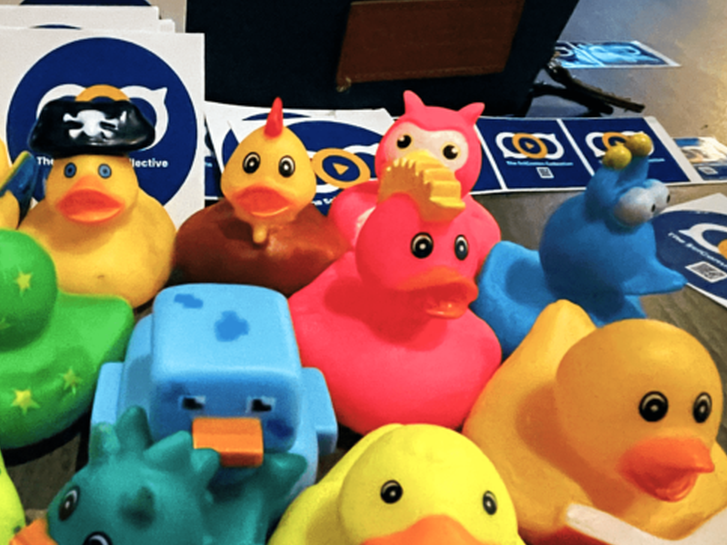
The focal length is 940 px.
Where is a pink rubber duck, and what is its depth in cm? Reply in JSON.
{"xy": [402, 309], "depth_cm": 20.0}
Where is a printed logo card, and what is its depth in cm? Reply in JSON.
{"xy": [121, 70], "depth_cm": 26.1}
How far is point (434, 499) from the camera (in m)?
0.14
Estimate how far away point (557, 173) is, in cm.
31.2
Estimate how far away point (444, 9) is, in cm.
30.2
